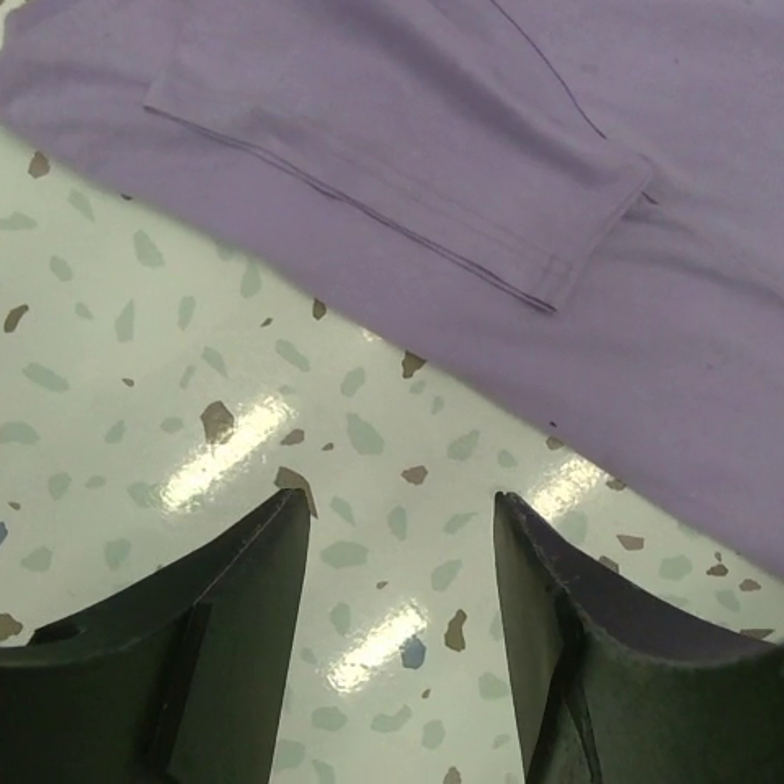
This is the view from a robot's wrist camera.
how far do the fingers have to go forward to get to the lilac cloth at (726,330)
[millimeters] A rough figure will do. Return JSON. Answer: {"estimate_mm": 135}
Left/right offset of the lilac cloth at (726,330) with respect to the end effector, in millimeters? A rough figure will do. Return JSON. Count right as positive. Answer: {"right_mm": 143}
